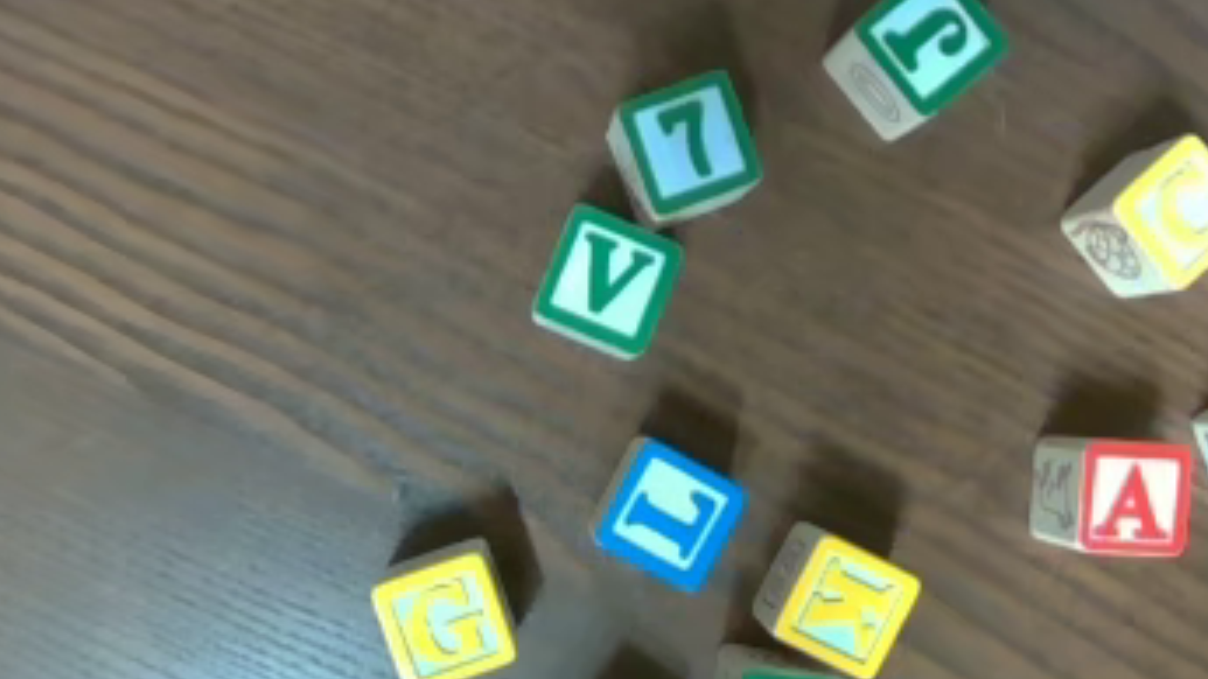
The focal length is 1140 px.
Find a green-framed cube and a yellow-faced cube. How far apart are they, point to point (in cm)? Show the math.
Green-framed cube: at (681, 138), depth ≈ 28.5 cm
Yellow-faced cube: at (439, 596), depth ≈ 28.9 cm
Difference in the image plane ≈ 13.0 cm
Depth difference = 28.9 - 28.5 = 0.4 cm
Straight-line distance = sqrt(difference in the image plane^2 + depth difference^2) = sqrt(13.0^2 + 0.4^2) = 13.0 cm
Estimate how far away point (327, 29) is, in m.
0.307
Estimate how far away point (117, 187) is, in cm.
30.7
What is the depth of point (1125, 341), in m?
0.325
